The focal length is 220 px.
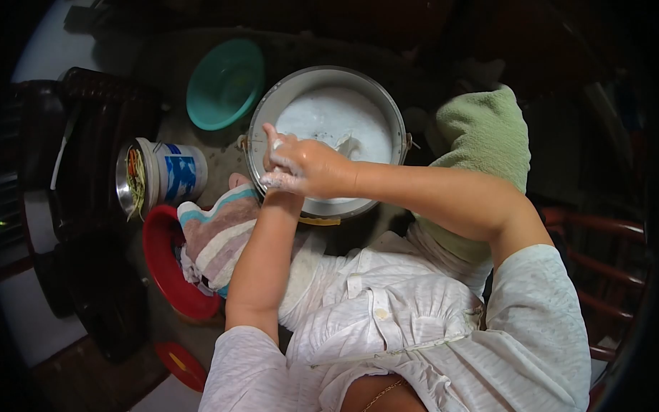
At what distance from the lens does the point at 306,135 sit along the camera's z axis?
51.5 centimetres

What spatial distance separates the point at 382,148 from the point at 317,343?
420 millimetres

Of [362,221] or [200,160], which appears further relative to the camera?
[200,160]

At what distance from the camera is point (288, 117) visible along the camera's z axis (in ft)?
1.69

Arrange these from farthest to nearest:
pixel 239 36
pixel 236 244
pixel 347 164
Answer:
pixel 239 36, pixel 236 244, pixel 347 164

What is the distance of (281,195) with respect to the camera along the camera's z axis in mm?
309

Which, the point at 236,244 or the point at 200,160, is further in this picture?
the point at 200,160

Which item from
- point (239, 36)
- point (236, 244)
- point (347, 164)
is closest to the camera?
point (347, 164)

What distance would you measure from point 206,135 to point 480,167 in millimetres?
976

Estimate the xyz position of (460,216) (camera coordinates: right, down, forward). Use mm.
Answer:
(146, 12, 214)

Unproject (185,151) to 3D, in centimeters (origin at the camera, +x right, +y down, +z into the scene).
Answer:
(-60.0, -22.7, 75.7)

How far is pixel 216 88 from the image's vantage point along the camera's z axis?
28.33 inches

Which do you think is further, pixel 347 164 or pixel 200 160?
pixel 200 160

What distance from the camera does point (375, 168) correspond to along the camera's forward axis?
26.2 cm

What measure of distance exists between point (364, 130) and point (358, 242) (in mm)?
395

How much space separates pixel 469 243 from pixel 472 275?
2.78 inches

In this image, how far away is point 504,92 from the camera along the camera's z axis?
192 millimetres

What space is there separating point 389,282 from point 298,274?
0.17 m

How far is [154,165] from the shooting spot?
0.54 m

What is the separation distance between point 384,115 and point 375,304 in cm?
40.1

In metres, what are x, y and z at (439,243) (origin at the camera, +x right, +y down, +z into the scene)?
(0.180, 0.062, 0.325)

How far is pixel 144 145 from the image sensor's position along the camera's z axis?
20.79 inches

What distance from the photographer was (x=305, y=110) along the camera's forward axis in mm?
509
